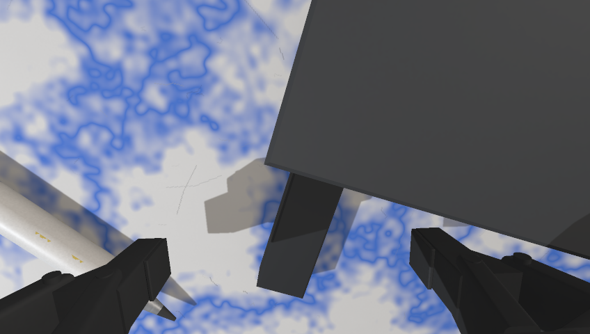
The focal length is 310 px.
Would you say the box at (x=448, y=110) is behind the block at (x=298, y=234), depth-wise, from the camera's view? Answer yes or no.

No

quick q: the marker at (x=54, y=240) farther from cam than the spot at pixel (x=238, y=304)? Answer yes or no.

No

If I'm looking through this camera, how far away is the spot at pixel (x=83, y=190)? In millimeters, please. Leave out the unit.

135

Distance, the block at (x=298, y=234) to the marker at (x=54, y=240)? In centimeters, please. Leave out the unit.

10.0

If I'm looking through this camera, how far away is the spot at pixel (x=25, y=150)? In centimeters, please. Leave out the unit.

13.0

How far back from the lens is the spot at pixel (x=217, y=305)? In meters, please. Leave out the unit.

0.150

